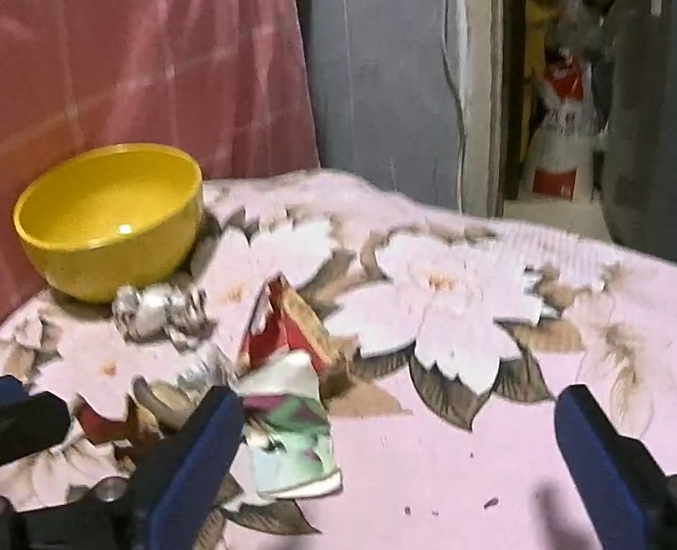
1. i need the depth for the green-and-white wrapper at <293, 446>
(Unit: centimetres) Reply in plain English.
18.7cm or so.
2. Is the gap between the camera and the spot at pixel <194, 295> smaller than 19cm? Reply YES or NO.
NO
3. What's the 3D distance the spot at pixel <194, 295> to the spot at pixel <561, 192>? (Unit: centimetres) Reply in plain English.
Estimated: 146.9cm.
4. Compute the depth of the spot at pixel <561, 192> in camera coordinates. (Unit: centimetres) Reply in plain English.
Close to 141.9cm.
